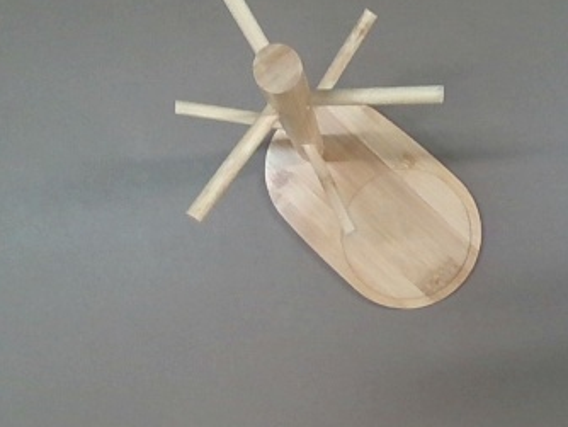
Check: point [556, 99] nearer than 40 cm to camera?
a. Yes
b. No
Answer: b. No
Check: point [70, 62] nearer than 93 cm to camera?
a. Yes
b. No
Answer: a. Yes
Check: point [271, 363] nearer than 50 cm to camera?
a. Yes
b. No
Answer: b. No
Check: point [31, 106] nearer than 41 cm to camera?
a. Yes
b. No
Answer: b. No
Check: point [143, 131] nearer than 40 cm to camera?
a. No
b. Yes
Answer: a. No
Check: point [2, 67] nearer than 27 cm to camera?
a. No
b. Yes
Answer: a. No
